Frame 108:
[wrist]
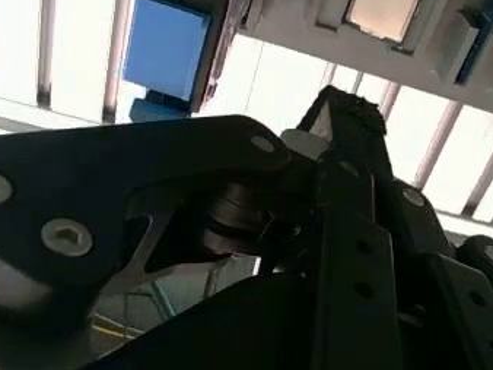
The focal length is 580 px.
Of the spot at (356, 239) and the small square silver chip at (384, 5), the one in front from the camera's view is the spot at (356, 239).
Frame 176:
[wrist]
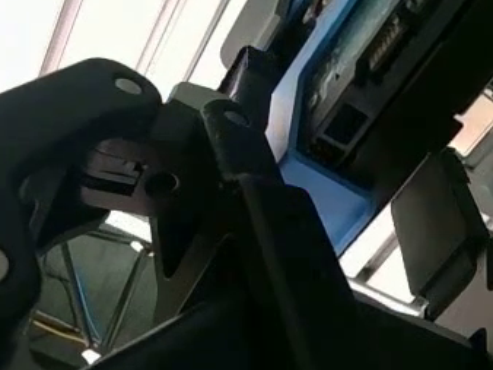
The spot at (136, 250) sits 1.44 meters from the camera.
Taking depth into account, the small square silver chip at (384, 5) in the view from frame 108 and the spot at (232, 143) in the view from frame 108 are 0.21 meters apart.
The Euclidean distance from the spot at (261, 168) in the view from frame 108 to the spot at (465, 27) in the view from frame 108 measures 0.22 meters.
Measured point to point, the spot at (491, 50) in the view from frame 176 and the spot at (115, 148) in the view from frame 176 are 0.07 meters apart.
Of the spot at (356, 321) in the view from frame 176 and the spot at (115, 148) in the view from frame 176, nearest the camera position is the spot at (356, 321) in the view from frame 176.
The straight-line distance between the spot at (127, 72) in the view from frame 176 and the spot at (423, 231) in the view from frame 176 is 0.07 meters.
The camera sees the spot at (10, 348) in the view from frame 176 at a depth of 0.07 meters.
